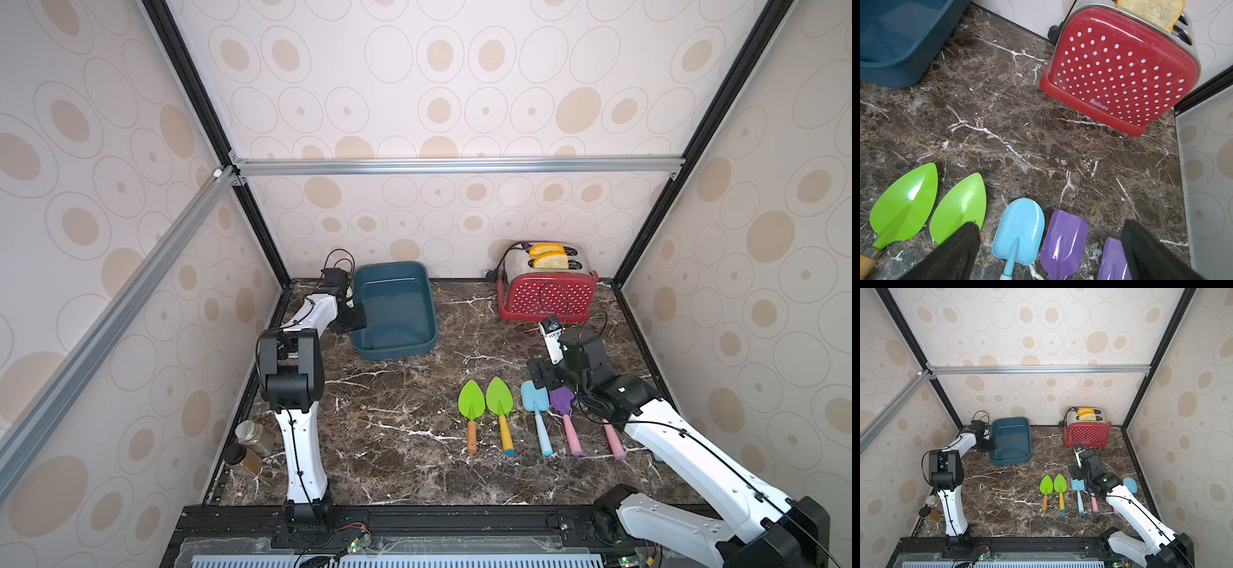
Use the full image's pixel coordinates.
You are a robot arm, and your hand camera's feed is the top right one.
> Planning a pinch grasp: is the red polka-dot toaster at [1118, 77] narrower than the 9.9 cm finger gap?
No
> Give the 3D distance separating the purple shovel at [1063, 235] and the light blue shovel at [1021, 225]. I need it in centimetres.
About 7.2 cm
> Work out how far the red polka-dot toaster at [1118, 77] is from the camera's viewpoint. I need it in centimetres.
About 28.1 cm
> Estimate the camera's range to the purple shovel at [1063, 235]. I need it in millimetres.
About 259 mm
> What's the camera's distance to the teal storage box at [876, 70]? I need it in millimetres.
About 236 mm
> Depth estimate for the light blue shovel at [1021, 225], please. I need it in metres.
About 0.255 m
